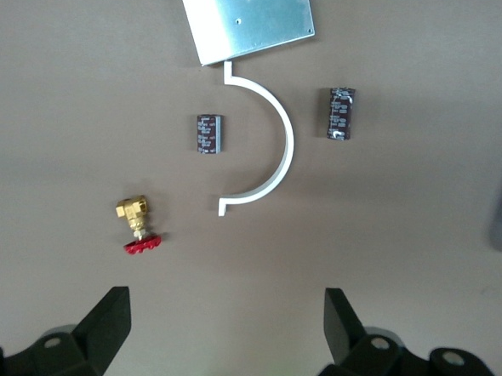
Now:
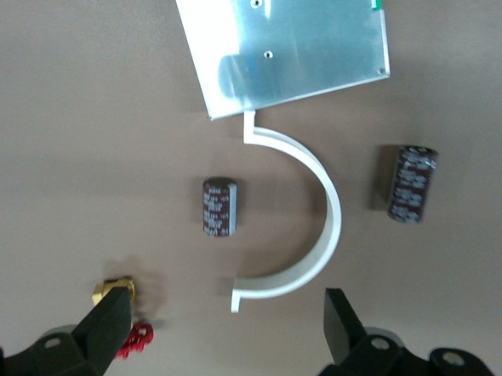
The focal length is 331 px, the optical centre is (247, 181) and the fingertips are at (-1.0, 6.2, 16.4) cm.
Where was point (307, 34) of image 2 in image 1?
[262, 8]
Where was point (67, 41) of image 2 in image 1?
[104, 18]
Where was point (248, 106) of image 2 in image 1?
[226, 57]
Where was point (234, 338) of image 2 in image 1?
[221, 247]
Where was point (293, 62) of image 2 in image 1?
[254, 26]
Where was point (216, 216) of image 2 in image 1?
[207, 137]
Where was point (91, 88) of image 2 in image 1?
[119, 51]
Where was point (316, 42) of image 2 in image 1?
[267, 12]
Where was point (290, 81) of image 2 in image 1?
[252, 38]
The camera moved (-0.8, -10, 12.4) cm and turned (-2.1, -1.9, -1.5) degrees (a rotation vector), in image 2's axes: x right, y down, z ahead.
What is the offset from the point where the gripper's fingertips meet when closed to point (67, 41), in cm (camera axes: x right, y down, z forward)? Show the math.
In image 1: (104, 18)
Lens distortion: small
With the camera's turn undone = (104, 18) rotated by (2.1, 1.9, 1.5) degrees = (119, 1)
Disparity in x = 119 - 67 = 52 px
Pixels from centre = 119 - 247 = -128 px
Depth = (focal length * move right - pixels from centre * move ahead) / disparity = (331 * (-0.8) - (-128) * 12.4) / 52 = (-264.8 - (-1587.2)) / 52 = 1322.4 / 52 = 25.4 cm
Right of the camera: about -14.0 cm
Down from the camera: about -10.9 cm
Offset = (right, down, depth) - fingertips = (-14.0, -10.9, 25.4) - (-1.0, 6.2, 16.4) = (-13.0, -17.1, 9.0) cm
Would the fingertips close on that exact spot? no
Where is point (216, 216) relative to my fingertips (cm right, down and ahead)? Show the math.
In image 1: (207, 137)
Lens distortion: small
With the camera's turn undone = (207, 137) rotated by (2.1, 1.9, 1.5) degrees = (219, 124)
Disparity in y = 124 - 216 = -92 px
Pixels from centre = 124 - 181 = -57 px
Depth = (focal length * move down - pixels from centre * move ahead) / disparity = (331 * (-10) - (-57) * 12.4) / (-92) = (-3310 - (-706.8)) / (-92) = -2603.2 / (-92) = 28.3 cm
Right of the camera = (x - centre x) * depth / focal length = (216 - 247) * 28.3 / 331 = -2.7 cm
Down from the camera = (y - centre y) * depth / focal length = (216 - 181) * 28.3 / 331 = 3.0 cm
Offset = (right, down, depth) - fingertips = (-2.7, 3.0, 28.3) - (-1.0, 6.2, 16.4) = (-1.7, -3.2, 11.9) cm
Would the fingertips close on that exact spot? no
